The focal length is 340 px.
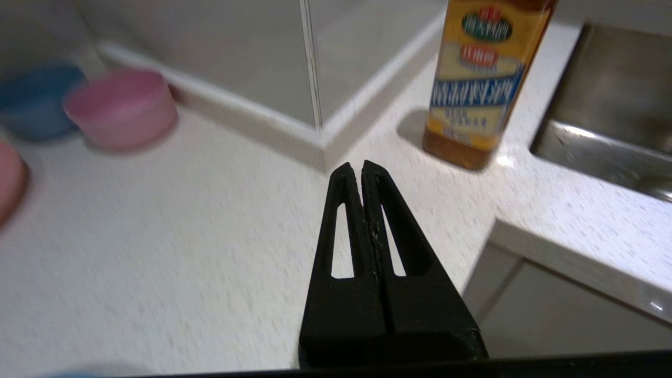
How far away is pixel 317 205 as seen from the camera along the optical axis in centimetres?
33.4
